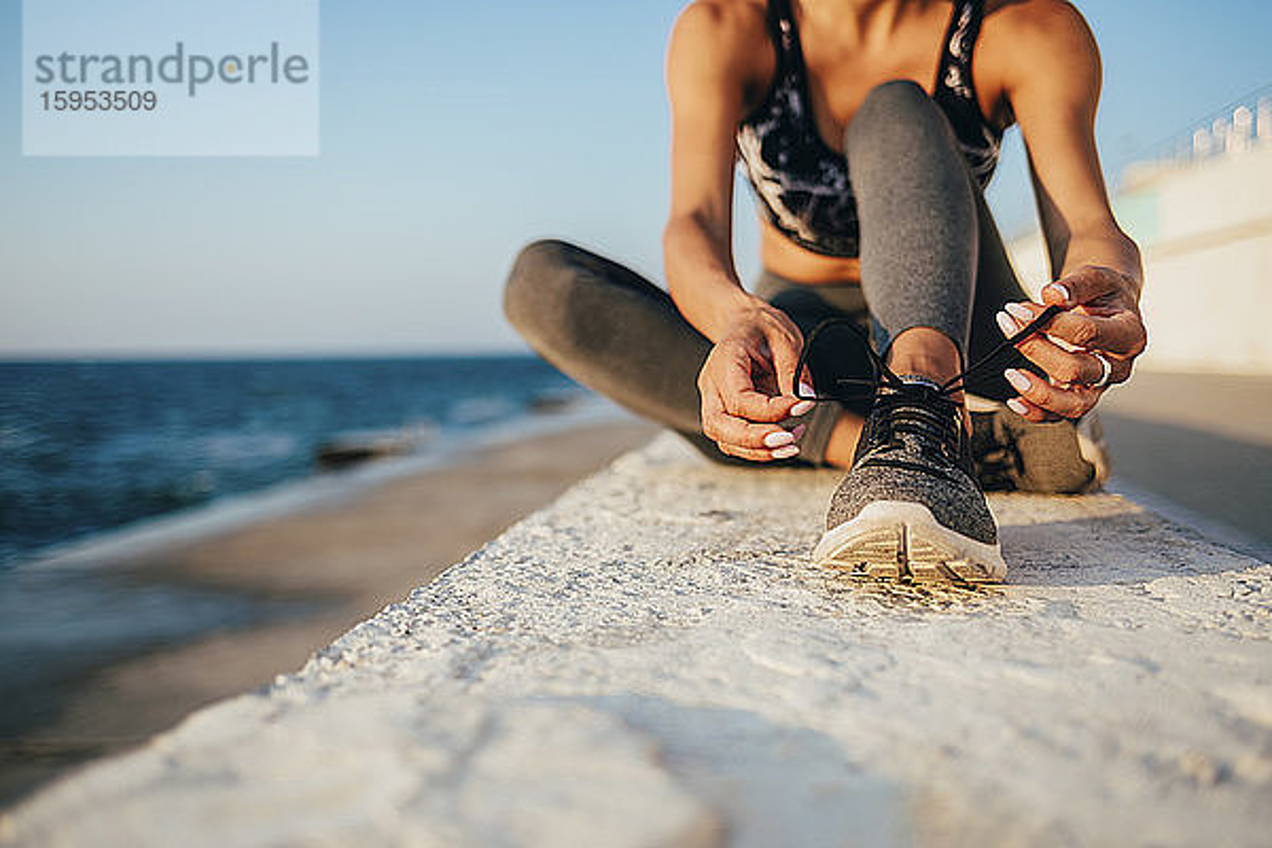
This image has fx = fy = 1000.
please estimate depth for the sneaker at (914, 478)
~51.3 centimeters.
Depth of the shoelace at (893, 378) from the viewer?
~56.9 centimeters.
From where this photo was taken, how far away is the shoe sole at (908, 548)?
~50.7 centimeters.
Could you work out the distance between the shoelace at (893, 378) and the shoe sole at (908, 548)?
~10.8 centimeters.
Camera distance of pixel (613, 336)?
~83.9 centimeters.
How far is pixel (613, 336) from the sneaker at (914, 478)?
~37.7 centimeters.
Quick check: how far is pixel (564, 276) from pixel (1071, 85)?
~41.7 centimeters.
